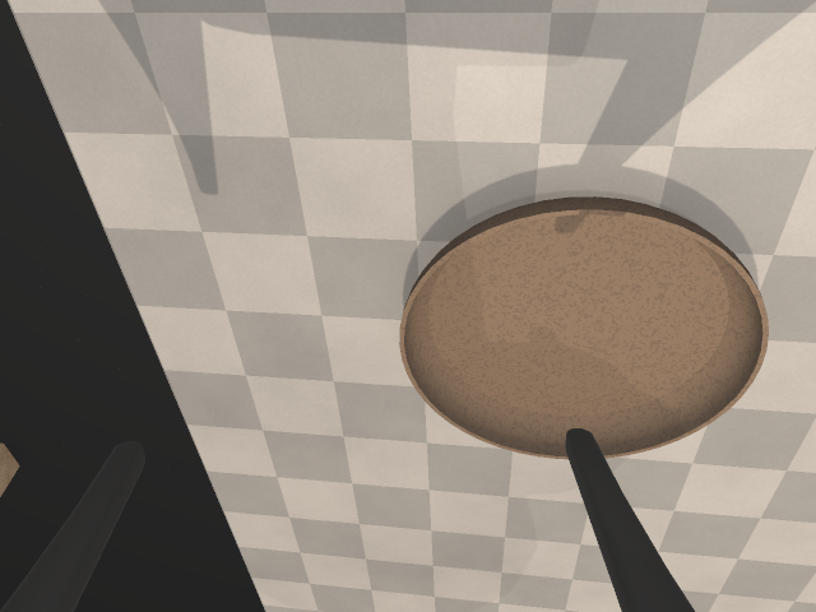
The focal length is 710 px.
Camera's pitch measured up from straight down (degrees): 44
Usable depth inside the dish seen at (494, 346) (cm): 1.2
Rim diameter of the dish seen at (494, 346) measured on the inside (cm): 9.2
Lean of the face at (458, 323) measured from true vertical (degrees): 90
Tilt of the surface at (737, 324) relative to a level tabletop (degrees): 48
